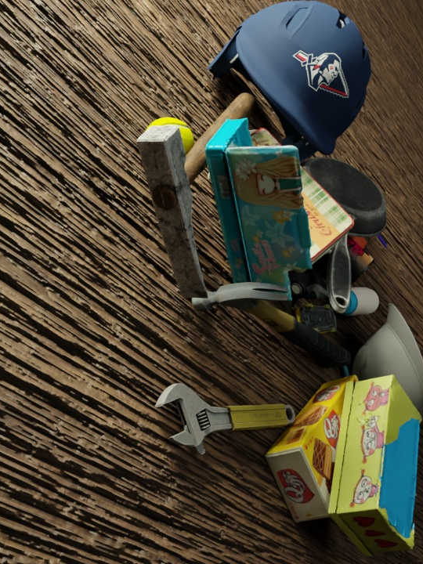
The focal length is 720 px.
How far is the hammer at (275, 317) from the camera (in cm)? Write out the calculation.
Opposite edges: (192, 297), (351, 363)
Actual span across the line of sight ≈ 24.6 cm
Span in pixels = √((351 - 192)² + (363 - 297)²) = 172 px
Distance = focal length × actual span / span in pixels = 720 × 24.6 / 172 = 103.0 cm
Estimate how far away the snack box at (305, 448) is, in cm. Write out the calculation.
Opposite edges: (326, 382), (296, 522)
Actual span across the line of sight ≈ 20.8 cm
Span in pixels = √((326 - 296)² + (522 - 382)²) = 143 px
Distance = focal length × actual span / span in pixels = 720 × 20.8 / 143 = 104.7 cm
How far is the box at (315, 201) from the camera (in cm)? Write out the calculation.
Opposite edges: (262, 127), (327, 254)
Actual span across the line of sight ≈ 20.7 cm
Span in pixels = √((327 - 262)² + (254 - 127)²) = 143 px
Distance = focal length × actual span / span in pixels = 720 × 20.7 / 143 = 104.2 cm
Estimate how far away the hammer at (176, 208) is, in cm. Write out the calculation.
Opposite edges: (241, 93), (190, 299)
Actual span across the line of sight ≈ 27.9 cm
Span in pixels = √((241 - 190)² + (299 - 93)²) = 212 px
Distance = focal length × actual span / span in pixels = 720 × 27.9 / 212 = 94.8 cm
